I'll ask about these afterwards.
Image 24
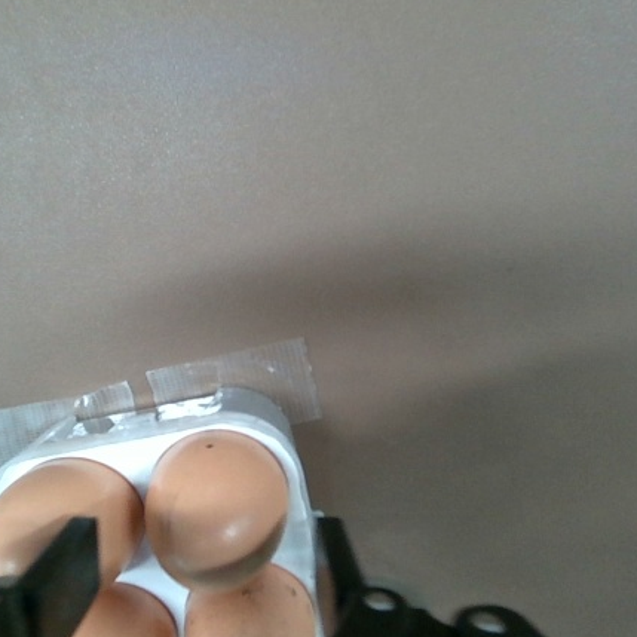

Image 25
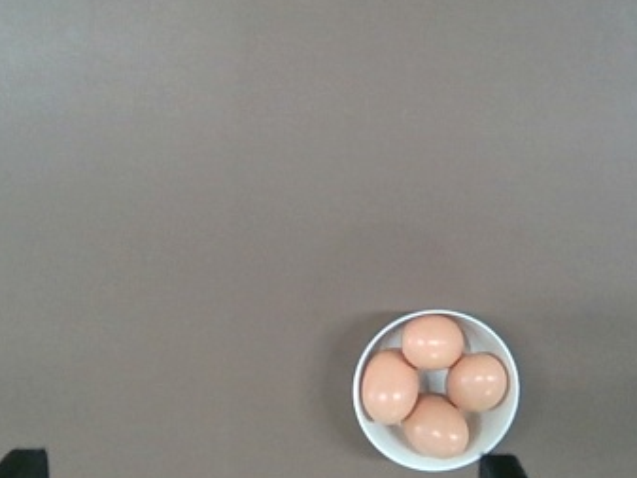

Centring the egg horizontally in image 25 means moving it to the left.
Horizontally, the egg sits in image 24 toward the left.
